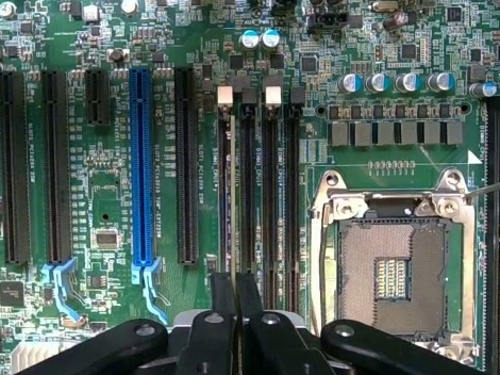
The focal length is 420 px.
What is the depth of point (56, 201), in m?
0.198
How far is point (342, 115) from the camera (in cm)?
19.5
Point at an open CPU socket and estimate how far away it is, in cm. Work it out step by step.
Position in the image: (393, 274)
Endpoints: (312, 267), (473, 265)
Span in pixels = √((473 − 312)² + (267 − 265)²) = 161 px
True span ≈ 7.6 cm
Depth = focal length × true span / span in pixels = 420 × 7.6 / 161 = 19.8 cm
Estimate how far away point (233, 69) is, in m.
0.197
